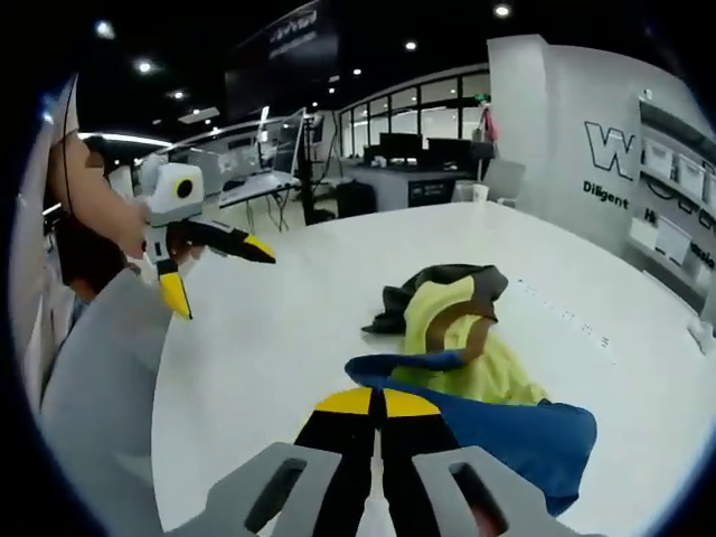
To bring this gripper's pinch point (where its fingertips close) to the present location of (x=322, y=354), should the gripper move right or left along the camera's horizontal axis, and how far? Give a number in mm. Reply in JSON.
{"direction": "left", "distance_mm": 68}

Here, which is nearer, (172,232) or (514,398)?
(514,398)

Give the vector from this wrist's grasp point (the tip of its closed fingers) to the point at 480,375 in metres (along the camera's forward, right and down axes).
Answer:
(0.052, 0.084, 0.028)

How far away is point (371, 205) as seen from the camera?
8.824ft

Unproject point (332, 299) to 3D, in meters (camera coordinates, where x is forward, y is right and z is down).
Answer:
(0.357, -0.058, 0.029)

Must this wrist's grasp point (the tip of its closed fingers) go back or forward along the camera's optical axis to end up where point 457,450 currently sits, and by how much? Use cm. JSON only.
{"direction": "back", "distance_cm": 7.4}

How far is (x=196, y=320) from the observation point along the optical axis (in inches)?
12.22

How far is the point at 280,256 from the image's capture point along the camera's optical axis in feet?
1.633

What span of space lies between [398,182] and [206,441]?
7.671ft

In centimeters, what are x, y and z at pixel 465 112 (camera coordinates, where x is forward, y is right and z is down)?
(282.0, 148.2, -263.1)

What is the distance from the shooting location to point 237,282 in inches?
16.12

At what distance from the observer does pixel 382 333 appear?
0.291 m

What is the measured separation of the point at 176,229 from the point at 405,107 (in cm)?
516.0

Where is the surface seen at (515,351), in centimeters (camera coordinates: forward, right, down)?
(24.5, 17.7, 8.8)

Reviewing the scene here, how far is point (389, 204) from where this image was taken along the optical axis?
239.8 cm

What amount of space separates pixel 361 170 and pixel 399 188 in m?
0.724

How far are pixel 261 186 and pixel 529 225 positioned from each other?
37.03 inches

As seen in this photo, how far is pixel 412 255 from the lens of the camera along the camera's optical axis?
47.7 centimetres

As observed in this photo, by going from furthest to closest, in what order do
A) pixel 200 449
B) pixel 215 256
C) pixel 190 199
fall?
pixel 215 256
pixel 190 199
pixel 200 449

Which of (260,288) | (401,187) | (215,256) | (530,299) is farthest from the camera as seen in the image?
(401,187)

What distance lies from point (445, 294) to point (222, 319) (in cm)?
32.3

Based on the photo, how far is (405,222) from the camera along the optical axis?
672 millimetres

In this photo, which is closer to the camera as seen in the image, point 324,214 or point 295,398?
point 295,398

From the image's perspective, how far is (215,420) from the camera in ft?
0.572

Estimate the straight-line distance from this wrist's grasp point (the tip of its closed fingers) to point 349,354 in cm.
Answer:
14.5

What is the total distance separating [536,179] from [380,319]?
2427 mm

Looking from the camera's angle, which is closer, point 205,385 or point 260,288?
point 205,385
